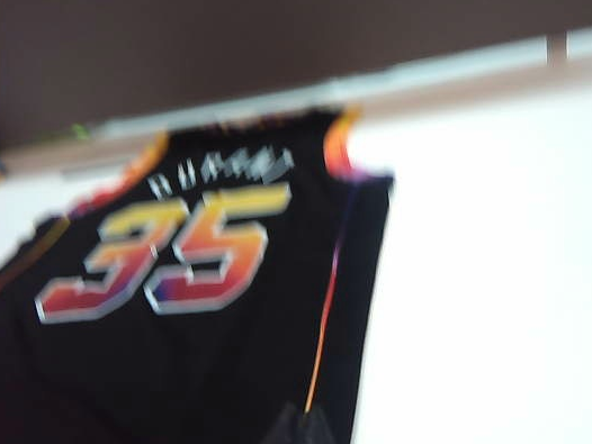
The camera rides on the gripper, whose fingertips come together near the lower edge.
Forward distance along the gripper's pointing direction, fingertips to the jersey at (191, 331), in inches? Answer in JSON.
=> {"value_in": 9}
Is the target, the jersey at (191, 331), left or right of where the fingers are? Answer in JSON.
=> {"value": "left"}
